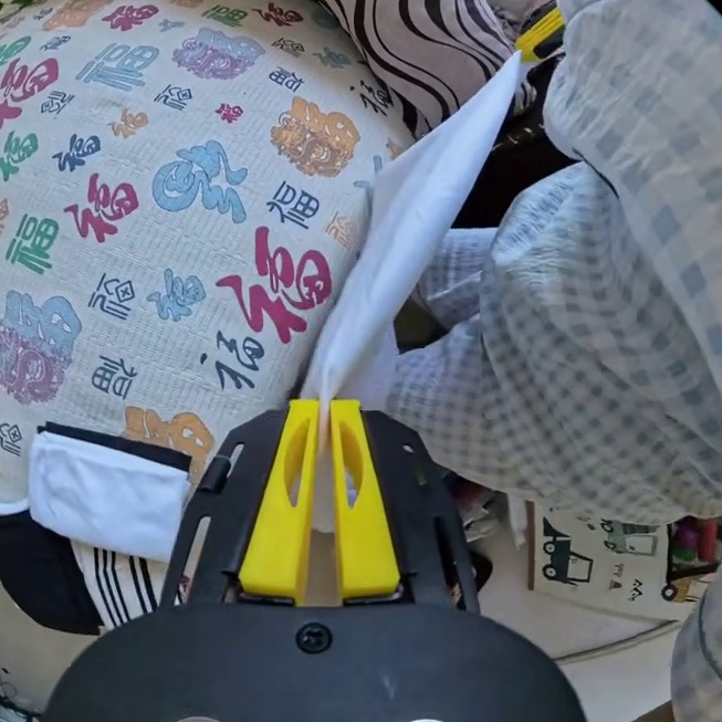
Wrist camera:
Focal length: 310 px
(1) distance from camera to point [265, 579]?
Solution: 5.4 cm
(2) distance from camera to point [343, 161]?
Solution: 56.4 cm
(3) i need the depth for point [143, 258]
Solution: 40.0 cm
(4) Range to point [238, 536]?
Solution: 6.2 cm
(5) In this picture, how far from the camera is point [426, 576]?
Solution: 5.8 cm
